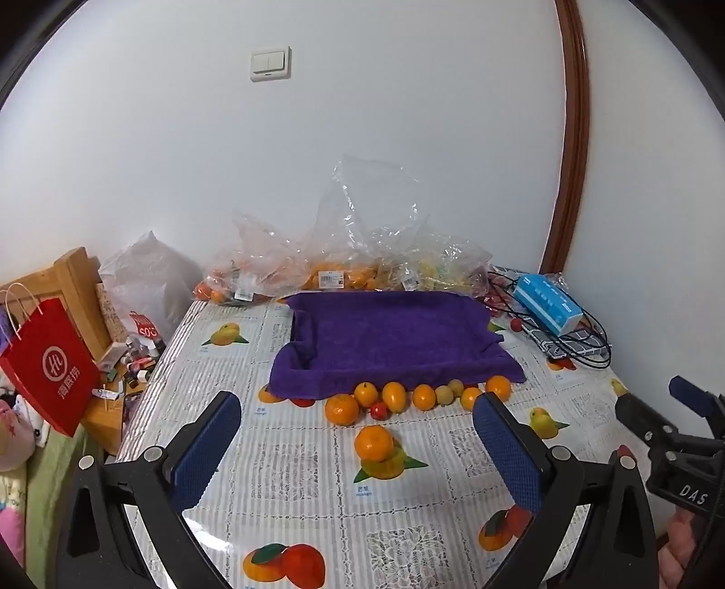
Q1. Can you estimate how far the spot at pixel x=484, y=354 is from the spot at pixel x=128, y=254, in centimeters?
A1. Approximately 74.9 centimetres.

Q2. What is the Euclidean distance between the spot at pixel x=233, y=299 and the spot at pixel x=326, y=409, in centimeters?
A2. Approximately 31.1 centimetres.

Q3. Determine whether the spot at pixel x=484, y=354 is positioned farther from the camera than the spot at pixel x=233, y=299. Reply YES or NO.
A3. NO.

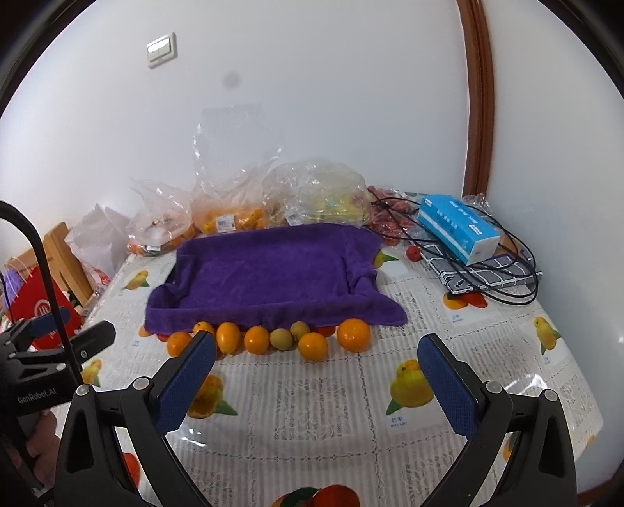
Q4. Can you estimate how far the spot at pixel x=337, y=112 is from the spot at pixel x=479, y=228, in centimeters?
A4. Approximately 40.2 centimetres.

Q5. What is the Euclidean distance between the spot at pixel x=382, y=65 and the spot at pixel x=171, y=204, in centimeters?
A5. Approximately 56.2 centimetres.

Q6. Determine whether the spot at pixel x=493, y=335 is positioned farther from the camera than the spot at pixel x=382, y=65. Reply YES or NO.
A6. NO.

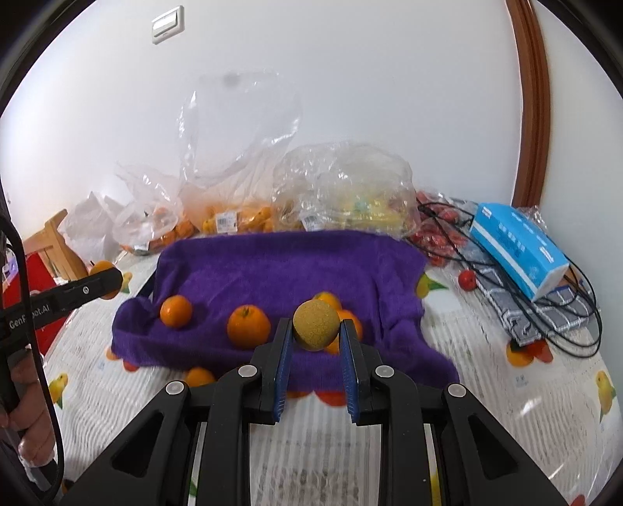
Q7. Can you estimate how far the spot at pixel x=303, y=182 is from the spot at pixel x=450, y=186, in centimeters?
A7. Approximately 34.4 centimetres.

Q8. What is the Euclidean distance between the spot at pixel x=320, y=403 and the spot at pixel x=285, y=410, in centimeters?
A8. Approximately 3.1 centimetres.

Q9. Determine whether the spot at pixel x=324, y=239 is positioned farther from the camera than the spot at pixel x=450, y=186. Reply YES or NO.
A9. NO.

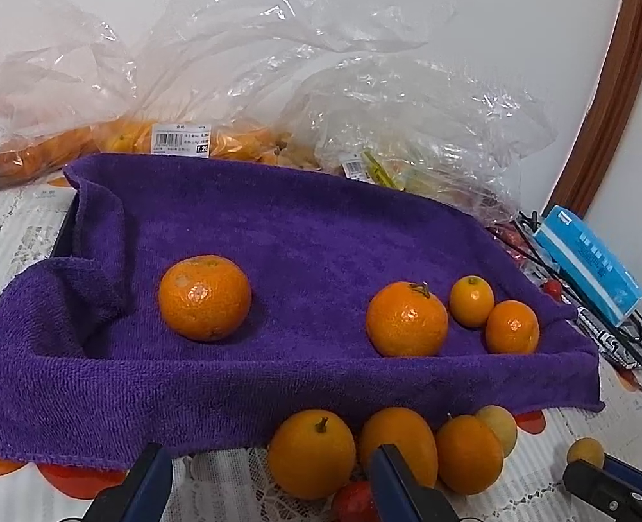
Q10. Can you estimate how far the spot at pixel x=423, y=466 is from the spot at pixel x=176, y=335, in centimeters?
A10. Approximately 12.2 centimetres.

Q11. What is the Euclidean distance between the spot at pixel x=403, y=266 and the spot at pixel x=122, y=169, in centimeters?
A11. Approximately 21.9 centimetres.

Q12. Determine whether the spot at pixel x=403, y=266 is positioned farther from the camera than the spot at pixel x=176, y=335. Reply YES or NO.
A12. YES.

